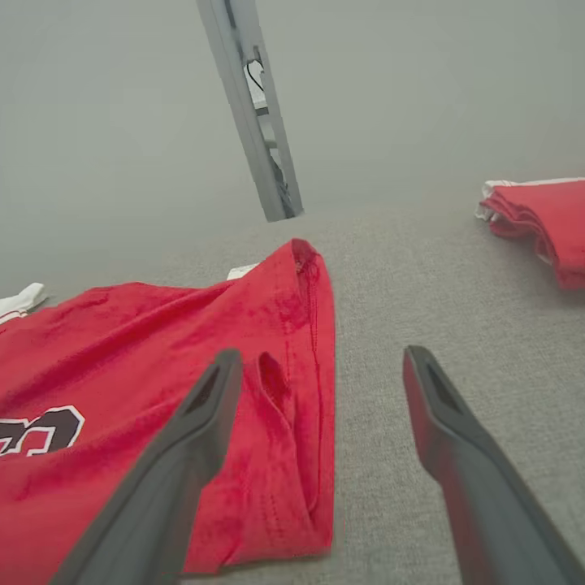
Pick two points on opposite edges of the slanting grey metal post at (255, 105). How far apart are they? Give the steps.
Real span: about 7.2 cm
Edge pixels: (231, 112), (277, 99)
Span in pixels = sqrt((277 - 231)^2 + (112 - 99)^2) = 48 px
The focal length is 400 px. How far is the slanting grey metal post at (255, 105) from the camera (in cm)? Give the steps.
Distance from the camera = focal length * real span / span in pixels = 400 * 7.2 / 48 = 60.0 cm
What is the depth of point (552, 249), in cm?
22.2
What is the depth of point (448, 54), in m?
0.576
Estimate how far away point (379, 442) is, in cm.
18.8
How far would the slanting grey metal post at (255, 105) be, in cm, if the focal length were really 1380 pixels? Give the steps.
Distance from the camera = focal length * real span / span in pixels = 1380 * 7.2 / 48 = 207.0 cm
